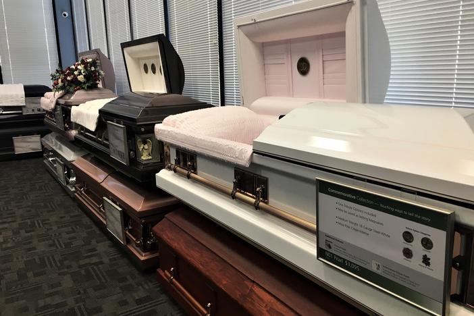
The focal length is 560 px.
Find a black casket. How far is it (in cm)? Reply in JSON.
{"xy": [140, 110], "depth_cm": 443.9}
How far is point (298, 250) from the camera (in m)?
3.040
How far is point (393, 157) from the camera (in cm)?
267.6
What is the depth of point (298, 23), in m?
3.655
